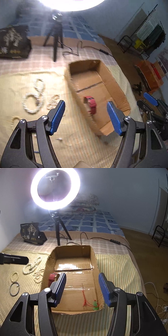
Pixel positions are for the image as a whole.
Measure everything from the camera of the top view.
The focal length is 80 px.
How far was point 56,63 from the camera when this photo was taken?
32.6cm

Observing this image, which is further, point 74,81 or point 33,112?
point 74,81

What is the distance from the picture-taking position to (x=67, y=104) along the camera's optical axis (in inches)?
10.15

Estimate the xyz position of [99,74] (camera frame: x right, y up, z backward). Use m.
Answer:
(0.073, 0.047, -0.369)

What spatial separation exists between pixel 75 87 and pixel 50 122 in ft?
0.75

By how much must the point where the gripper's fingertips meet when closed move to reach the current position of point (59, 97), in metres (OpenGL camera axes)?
(-0.083, -0.016, -0.127)

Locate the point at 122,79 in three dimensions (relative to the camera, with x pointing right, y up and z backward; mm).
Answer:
(237, 28, -444)

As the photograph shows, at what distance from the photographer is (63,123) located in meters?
0.22

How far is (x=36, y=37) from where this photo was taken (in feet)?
1.16

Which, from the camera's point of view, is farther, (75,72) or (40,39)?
(40,39)

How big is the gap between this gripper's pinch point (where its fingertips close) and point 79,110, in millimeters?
144

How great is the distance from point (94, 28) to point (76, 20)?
2.736 ft

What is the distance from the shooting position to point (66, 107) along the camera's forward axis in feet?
0.82

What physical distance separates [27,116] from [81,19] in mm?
1254

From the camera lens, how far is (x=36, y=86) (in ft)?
0.79

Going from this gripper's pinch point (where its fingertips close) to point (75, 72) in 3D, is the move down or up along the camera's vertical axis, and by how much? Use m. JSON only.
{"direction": "up", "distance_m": 0.076}

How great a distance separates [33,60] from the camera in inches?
11.22

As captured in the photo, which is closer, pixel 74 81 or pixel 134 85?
pixel 74 81

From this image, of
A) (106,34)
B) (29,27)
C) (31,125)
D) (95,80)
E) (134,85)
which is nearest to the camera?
(31,125)

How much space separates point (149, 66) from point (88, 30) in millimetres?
1352

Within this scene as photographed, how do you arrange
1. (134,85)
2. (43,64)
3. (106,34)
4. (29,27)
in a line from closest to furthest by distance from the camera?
(43,64) → (29,27) → (134,85) → (106,34)

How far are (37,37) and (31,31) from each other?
13.8 cm

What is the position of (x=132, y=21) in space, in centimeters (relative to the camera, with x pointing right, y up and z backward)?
(124.3, 159.3, -125.5)

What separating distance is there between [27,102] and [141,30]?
85.41 inches

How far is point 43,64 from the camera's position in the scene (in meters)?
0.30

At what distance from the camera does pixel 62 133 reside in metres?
0.20

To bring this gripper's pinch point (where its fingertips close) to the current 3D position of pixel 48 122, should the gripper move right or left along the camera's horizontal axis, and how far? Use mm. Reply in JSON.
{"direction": "left", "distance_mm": 39}
